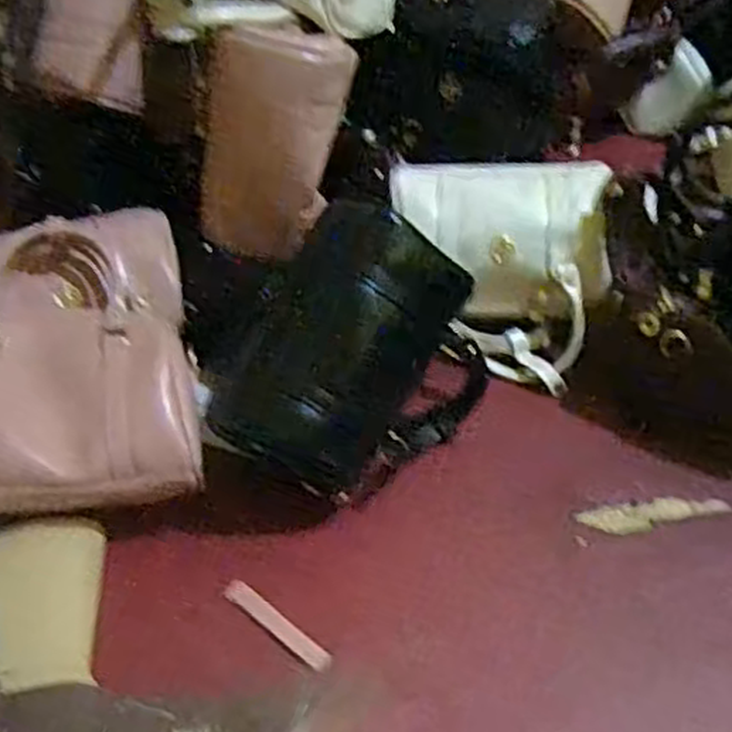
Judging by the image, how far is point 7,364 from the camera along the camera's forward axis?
27.08 inches

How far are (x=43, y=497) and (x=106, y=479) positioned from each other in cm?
5.3

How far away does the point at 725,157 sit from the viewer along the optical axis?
3.540 feet

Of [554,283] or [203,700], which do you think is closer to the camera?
[203,700]

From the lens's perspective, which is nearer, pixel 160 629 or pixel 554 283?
pixel 160 629

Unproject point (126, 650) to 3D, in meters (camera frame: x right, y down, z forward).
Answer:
(-0.182, 0.217, 0.643)

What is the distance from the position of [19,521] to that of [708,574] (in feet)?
1.907

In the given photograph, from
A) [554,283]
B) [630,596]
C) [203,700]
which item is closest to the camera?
[203,700]

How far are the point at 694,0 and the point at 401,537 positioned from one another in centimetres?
87.4

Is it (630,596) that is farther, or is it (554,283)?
(554,283)

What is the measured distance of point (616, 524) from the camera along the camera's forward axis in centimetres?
77.0

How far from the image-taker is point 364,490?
754 mm

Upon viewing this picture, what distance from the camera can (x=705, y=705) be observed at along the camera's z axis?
652mm

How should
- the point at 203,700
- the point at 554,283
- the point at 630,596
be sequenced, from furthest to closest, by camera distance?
1. the point at 554,283
2. the point at 630,596
3. the point at 203,700

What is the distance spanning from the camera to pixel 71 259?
0.779 m

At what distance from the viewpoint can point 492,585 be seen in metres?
0.710

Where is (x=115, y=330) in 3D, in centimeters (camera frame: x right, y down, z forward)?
(-20.3, -2.7, 70.0)

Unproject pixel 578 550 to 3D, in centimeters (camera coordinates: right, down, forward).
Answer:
(18.2, 16.1, 74.4)

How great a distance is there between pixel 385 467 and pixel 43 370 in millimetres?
299

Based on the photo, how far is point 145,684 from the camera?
627 mm

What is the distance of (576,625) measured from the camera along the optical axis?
69.1 centimetres

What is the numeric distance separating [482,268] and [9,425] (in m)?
0.466

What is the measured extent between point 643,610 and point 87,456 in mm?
474
